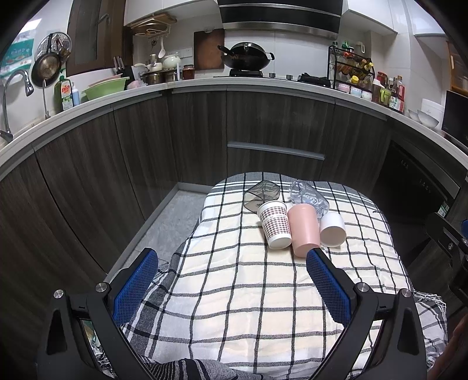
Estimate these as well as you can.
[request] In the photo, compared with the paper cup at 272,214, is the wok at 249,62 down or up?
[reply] up
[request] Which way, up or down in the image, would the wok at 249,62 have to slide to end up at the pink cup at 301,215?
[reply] down
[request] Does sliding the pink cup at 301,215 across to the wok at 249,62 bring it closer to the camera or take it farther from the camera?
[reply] farther
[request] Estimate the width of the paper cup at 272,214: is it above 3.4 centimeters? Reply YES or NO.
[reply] YES
